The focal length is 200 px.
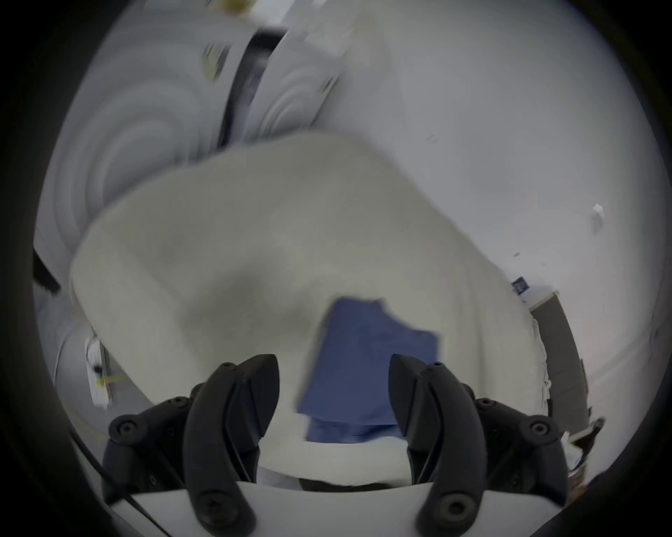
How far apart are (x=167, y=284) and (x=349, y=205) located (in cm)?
41.0

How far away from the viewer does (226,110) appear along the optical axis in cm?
41.8

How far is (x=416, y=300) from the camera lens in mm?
411

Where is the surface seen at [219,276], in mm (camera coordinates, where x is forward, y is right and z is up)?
(232, -154, -10)

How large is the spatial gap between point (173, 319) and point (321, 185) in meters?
0.415

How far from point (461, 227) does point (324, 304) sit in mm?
1187

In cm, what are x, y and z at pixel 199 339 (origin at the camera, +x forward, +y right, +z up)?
(18.4, -15.7, -8.1)

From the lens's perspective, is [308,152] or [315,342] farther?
[308,152]

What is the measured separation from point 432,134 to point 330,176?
0.788m

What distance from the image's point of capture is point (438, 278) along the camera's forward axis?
51.1 cm

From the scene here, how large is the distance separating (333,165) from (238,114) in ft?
1.215

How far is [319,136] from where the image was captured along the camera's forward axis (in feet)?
2.128

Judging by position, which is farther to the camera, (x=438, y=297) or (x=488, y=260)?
(x=488, y=260)

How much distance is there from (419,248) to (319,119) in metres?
1.014

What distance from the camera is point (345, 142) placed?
764 millimetres

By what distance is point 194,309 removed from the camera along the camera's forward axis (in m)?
0.195

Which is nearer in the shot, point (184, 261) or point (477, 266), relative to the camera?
point (184, 261)

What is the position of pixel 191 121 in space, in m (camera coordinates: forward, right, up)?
(0.294, -0.338, 0.344)

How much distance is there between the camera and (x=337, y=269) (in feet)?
1.134

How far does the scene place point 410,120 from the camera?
2.712 ft

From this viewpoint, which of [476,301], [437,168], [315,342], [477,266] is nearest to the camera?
[315,342]

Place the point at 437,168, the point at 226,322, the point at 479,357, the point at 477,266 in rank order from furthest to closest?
1. the point at 437,168
2. the point at 477,266
3. the point at 479,357
4. the point at 226,322

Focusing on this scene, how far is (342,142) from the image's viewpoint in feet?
2.435
